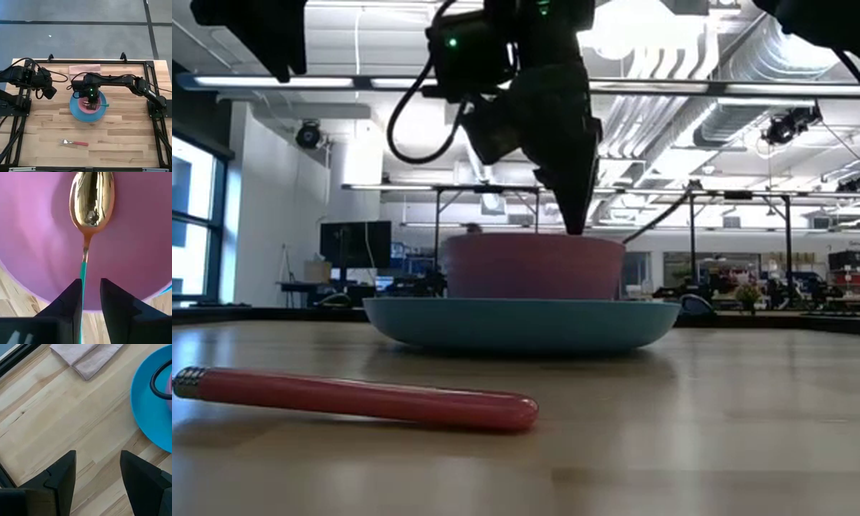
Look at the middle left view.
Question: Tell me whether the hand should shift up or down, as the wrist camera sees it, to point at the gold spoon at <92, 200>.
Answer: In my own camera frame, to point at the gold spoon at <92, 200> I have to go up.

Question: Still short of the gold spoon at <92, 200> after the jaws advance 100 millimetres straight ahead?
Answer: No

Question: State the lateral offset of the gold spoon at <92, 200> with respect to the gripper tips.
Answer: Relative to the jaws, the side-to-side position of the gold spoon at <92, 200> is 2 millimetres right.

